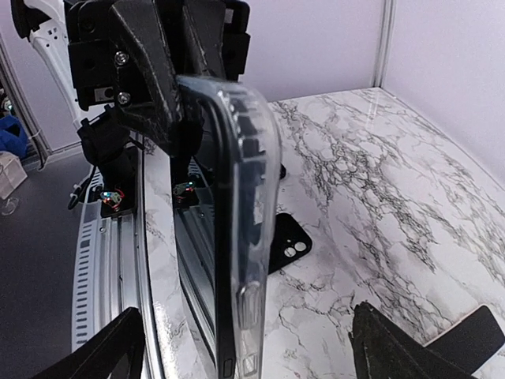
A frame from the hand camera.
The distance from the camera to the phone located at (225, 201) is 63mm.
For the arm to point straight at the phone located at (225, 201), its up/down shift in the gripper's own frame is 57mm up.
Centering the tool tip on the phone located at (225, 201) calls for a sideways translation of 6mm to the left.
